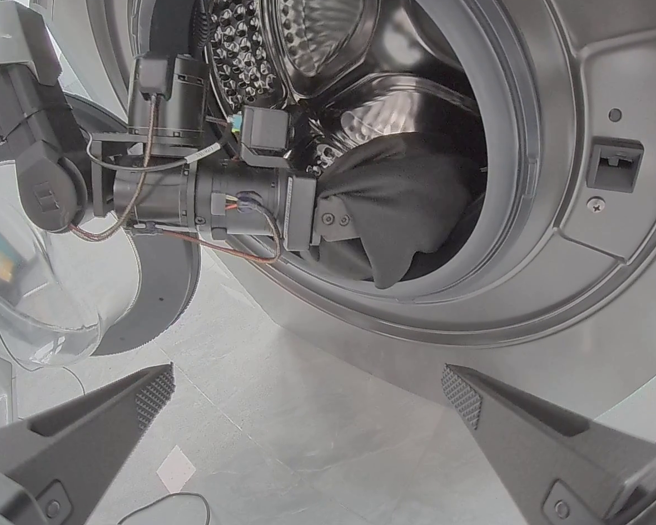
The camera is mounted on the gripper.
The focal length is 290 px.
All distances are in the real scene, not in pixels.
Between point x=478, y=420 and point x=508, y=246, the distance is 103 mm.
The distance from the camera to point x=318, y=92 is 462 mm.
Between point x=336, y=397 and point x=152, y=278, the distance is 390 mm.
Along the camera's viewing axis, point x=336, y=397 is 533 mm out.
The distance between the lens and point x=478, y=420 is 82 mm.
